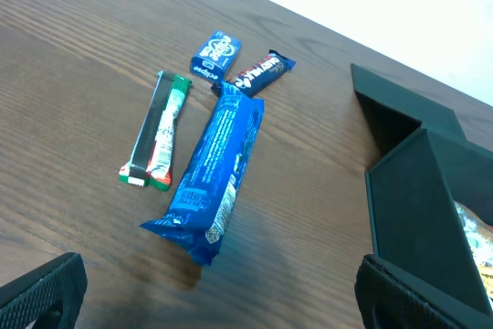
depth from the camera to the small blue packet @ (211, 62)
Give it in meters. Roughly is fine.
0.33 meters.
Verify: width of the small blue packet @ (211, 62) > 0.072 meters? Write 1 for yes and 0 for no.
0
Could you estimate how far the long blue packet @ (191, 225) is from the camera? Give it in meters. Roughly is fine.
0.19 meters.
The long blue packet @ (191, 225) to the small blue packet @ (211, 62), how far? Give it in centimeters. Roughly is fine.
21 centimeters.
